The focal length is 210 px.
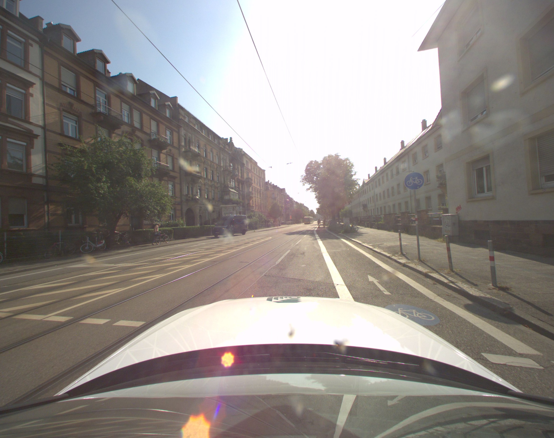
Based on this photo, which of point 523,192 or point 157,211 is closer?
point 523,192

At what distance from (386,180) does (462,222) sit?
32920 millimetres

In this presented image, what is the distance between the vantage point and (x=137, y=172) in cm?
1737

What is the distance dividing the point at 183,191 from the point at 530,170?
3256 cm

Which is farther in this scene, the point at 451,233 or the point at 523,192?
the point at 451,233

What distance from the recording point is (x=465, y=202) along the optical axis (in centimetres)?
908

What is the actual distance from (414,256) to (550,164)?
14.0 feet

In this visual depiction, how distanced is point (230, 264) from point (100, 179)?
13.1 meters

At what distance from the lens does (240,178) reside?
2069 inches

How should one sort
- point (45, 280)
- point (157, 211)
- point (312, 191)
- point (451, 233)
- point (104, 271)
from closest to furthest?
point (45, 280), point (104, 271), point (451, 233), point (157, 211), point (312, 191)

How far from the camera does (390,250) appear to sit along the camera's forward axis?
9.05 meters

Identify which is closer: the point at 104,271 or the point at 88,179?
the point at 104,271

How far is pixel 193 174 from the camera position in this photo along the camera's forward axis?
3135 centimetres

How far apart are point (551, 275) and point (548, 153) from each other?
385cm

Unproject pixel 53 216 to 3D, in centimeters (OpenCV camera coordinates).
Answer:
(-1724, -7, 1573)

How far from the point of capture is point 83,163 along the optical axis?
13.9 metres

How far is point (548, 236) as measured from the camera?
585 cm

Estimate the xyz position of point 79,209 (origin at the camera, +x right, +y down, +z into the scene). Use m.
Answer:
(-13.86, -0.59, 14.29)

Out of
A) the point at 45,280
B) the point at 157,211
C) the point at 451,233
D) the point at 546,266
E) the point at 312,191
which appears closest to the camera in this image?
the point at 546,266

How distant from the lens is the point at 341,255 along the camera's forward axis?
27.9 ft

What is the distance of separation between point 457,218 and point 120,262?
15215 mm

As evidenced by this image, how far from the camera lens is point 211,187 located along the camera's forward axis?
38343mm

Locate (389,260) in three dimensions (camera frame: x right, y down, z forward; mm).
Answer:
(4000, 1536, 7626)
